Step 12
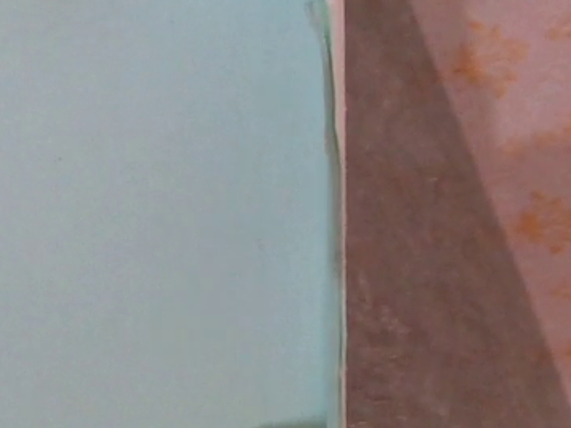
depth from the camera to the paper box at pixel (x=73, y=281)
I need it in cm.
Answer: 11.6
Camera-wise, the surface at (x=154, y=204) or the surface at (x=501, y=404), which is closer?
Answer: surface at (x=154, y=204)
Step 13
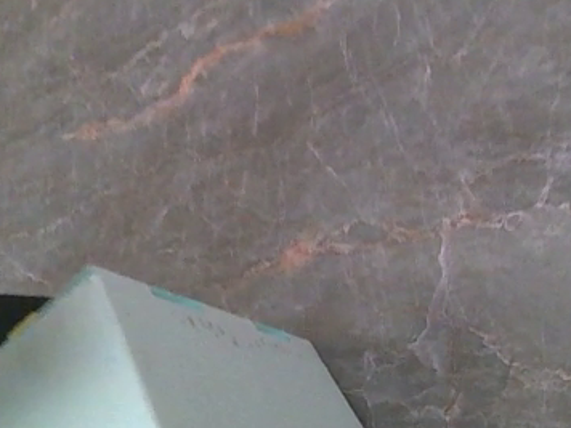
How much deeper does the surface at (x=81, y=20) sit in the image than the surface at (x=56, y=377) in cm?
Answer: 23.5
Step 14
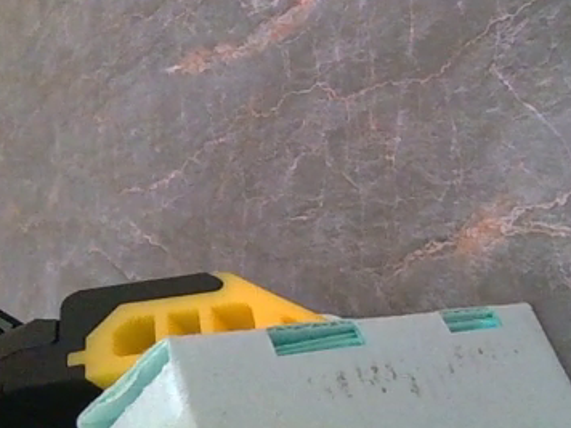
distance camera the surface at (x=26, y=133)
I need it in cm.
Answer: 44.1
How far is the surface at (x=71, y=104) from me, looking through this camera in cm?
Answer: 38.5
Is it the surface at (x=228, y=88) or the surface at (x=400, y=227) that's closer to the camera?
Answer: surface at (x=400, y=227)
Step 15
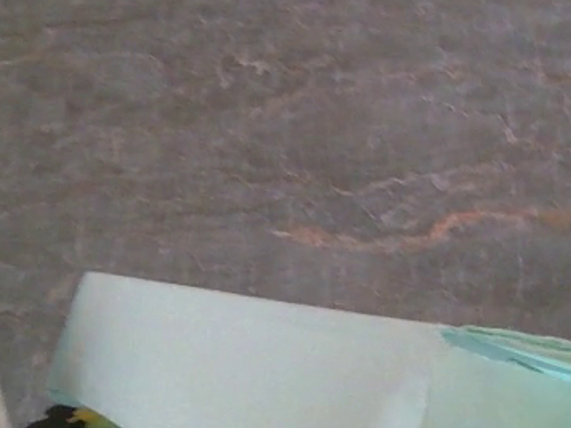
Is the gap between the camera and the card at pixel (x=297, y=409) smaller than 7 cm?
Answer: No
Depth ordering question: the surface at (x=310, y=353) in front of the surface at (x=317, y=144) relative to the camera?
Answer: Yes
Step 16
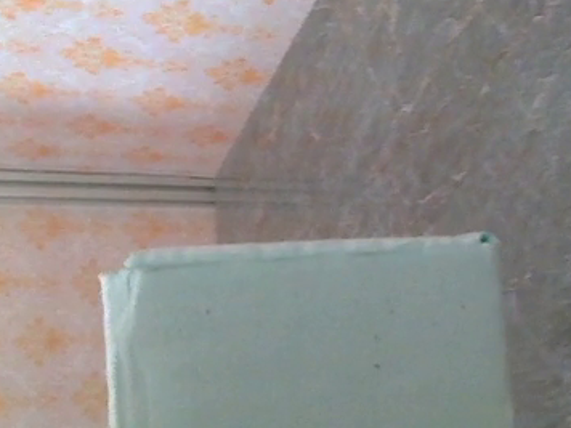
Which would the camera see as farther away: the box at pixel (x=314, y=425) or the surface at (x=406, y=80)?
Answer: surface at (x=406, y=80)
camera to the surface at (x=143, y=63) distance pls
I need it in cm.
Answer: 57.8
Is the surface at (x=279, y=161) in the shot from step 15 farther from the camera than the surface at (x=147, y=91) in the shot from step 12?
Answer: Yes
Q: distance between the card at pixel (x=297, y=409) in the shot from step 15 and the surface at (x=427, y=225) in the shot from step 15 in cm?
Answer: 24.7
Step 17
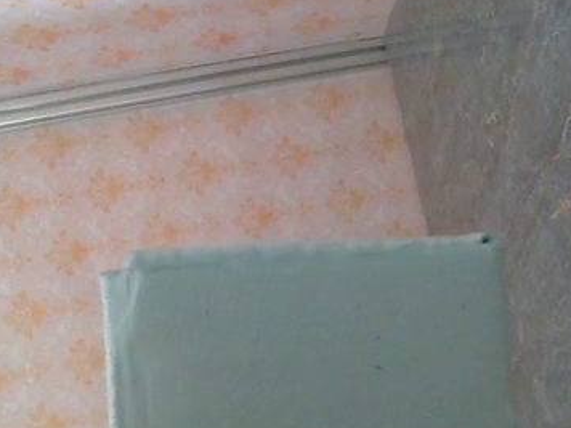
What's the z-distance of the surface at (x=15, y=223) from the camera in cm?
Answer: 83.3
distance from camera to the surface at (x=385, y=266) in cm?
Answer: 6.6
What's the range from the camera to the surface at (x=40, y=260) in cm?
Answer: 82.5
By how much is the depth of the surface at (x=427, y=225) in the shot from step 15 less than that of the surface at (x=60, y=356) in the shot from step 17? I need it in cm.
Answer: 45.2
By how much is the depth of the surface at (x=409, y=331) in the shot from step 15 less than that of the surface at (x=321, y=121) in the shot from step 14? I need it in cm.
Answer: 11.1
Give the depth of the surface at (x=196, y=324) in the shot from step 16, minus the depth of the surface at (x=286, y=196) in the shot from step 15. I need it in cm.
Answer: -31.6
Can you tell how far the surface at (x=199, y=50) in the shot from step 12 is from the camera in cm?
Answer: 12.3
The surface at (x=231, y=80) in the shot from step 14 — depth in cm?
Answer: 26.0
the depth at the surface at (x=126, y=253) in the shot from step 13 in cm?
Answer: 30.6
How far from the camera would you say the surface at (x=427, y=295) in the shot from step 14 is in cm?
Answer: 17.8
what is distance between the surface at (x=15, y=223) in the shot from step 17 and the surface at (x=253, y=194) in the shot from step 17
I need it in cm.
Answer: 30.6
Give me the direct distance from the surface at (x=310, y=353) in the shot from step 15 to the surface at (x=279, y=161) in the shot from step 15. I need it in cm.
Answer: 27.7
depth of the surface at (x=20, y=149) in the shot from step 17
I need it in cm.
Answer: 85.0
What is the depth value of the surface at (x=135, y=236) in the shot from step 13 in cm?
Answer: 30.5
